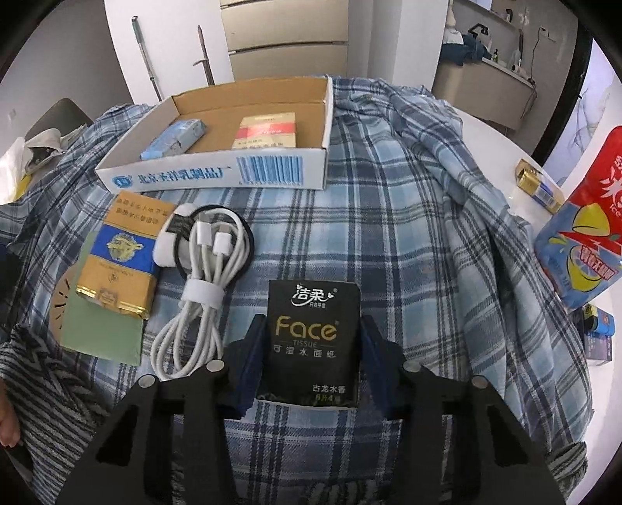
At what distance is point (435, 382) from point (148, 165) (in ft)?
0.788

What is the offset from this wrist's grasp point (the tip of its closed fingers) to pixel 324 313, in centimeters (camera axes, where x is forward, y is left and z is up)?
(-1.7, -0.6, 1.0)

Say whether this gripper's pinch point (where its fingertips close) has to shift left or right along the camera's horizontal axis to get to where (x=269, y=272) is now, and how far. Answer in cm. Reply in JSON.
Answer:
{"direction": "left", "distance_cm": 2.7}

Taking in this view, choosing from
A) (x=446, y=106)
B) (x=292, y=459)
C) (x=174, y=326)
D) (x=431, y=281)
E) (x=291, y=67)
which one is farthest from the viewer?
(x=291, y=67)

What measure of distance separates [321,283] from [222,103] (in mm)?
309

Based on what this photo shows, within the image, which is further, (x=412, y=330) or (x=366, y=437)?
(x=412, y=330)

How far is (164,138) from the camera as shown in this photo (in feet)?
0.666

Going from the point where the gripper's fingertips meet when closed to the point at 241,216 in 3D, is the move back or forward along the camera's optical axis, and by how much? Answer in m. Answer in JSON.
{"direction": "forward", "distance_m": 0.045}

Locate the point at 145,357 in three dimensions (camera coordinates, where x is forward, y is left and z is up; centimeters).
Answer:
(11.6, 10.5, -6.2)

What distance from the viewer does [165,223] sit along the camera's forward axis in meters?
0.134

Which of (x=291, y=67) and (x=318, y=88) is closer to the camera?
(x=318, y=88)

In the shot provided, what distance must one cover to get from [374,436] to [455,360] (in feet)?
0.212

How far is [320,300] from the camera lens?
0.115 meters

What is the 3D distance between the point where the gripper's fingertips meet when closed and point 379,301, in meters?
0.042

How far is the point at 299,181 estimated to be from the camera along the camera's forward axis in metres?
0.177

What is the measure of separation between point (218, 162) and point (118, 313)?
13.4 centimetres

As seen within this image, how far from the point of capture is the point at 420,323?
0.419 ft

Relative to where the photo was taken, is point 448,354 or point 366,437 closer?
point 366,437

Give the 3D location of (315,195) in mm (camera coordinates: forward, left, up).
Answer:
(183, -4, 50)

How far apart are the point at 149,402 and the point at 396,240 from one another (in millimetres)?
165

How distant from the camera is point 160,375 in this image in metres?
0.094

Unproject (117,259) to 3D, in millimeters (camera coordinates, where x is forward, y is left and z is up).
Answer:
(120, 126, 0)

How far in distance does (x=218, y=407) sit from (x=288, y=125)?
8.66 inches

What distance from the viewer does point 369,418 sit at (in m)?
0.103

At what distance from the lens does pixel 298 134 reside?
0.228 meters

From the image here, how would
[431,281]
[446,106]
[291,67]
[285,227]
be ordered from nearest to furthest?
[431,281] → [285,227] → [446,106] → [291,67]

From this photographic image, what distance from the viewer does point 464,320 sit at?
0.396 ft
